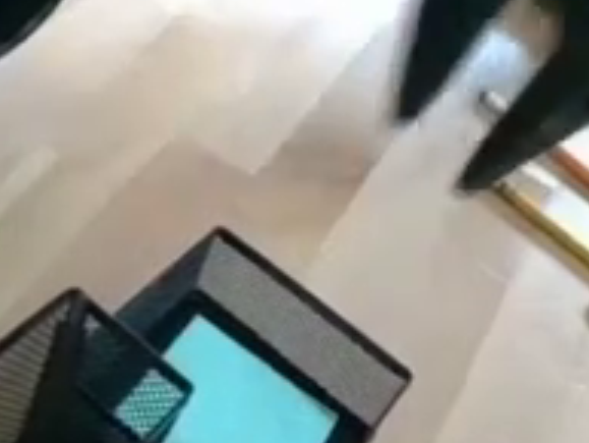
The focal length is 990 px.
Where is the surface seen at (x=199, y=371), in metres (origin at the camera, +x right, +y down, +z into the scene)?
(-0.041, 0.065, 0.423)

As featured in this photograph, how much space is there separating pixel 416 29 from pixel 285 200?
209 millimetres

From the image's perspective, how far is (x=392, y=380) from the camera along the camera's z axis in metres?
0.42

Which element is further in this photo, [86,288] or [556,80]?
[86,288]

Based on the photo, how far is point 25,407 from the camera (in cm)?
31.2

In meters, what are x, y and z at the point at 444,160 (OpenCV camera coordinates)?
(0.086, -0.034, 0.594)

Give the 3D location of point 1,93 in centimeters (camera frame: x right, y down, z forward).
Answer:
(-15.0, -6.4, 50.8)

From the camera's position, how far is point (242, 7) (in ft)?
2.05

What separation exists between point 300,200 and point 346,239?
3.3cm

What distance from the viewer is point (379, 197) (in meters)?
0.55

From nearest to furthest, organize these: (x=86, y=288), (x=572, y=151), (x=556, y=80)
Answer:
(x=556, y=80)
(x=86, y=288)
(x=572, y=151)

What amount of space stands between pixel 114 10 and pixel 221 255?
21.6cm

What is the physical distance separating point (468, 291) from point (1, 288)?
0.793 ft

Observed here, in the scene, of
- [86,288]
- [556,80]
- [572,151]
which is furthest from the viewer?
[572,151]

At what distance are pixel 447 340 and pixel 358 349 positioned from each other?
3.81 inches

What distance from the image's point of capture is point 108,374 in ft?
1.04

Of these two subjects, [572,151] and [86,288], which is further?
[572,151]

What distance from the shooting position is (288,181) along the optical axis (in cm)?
53.7

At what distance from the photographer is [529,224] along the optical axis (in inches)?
22.93

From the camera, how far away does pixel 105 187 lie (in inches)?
19.27

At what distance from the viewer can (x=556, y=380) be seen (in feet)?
1.67

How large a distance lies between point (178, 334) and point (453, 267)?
174mm
